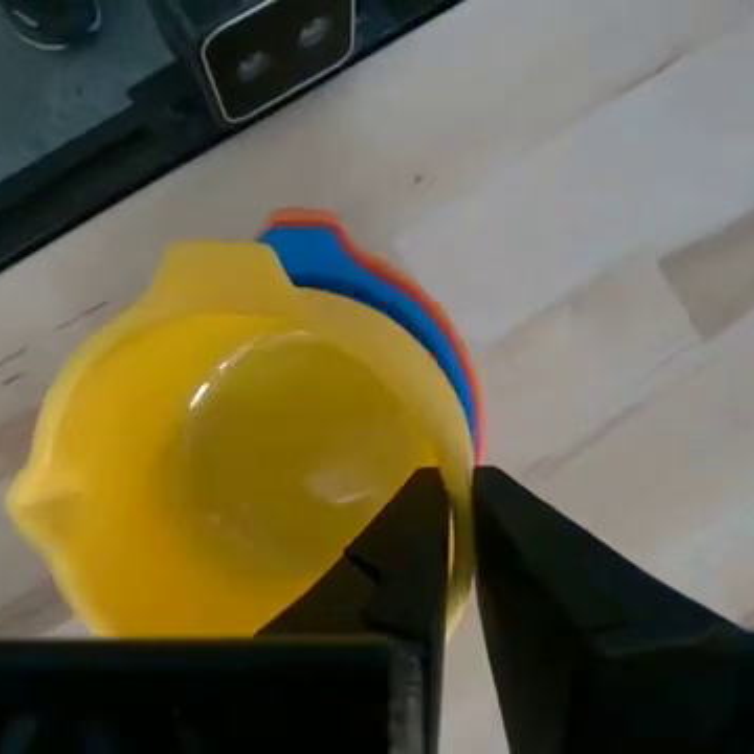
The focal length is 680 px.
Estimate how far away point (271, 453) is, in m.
0.130
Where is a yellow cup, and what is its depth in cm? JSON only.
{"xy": [250, 409], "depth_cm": 12.8}
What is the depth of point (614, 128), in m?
0.218
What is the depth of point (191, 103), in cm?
20.0
